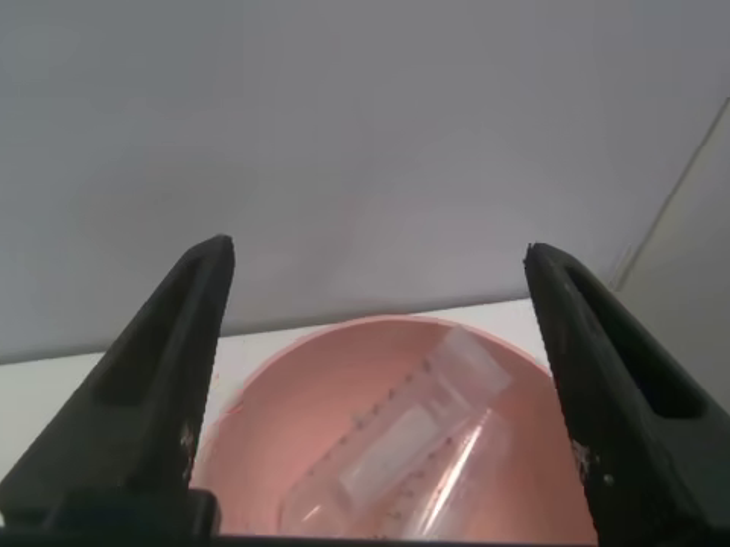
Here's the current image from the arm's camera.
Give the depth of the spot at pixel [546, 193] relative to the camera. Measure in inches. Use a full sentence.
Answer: The camera sees the spot at pixel [546, 193] at a depth of 10.6 inches.
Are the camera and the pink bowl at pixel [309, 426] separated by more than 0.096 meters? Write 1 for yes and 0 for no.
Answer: 1
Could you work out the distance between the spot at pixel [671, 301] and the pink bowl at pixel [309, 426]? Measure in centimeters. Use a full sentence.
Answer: The estimated distance from the pink bowl at pixel [309, 426] to the spot at pixel [671, 301] is 26.0 centimeters.
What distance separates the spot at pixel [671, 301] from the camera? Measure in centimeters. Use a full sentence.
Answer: The estimated depth of the spot at pixel [671, 301] from the camera is 33.6 centimeters.
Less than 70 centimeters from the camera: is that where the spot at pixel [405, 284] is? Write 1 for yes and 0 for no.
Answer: 1
